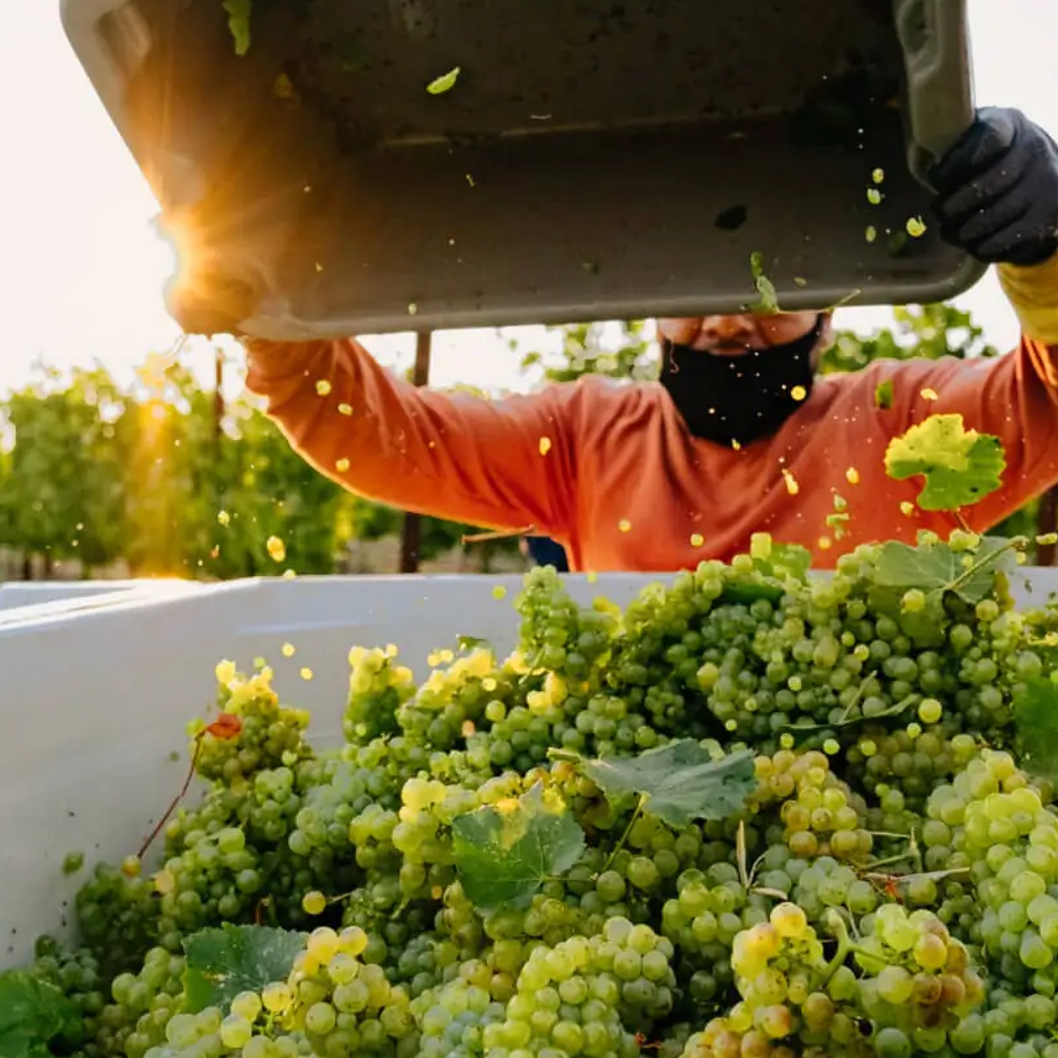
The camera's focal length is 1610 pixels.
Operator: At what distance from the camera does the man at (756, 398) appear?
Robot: ~165.4 centimeters
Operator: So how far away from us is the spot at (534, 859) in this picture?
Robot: ~69.3 centimeters
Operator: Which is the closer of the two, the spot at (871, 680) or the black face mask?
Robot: the spot at (871, 680)
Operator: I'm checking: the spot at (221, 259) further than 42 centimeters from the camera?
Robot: yes
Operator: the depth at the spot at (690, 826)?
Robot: ~70.5 centimeters
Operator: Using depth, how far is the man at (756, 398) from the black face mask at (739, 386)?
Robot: ~2.2 centimeters
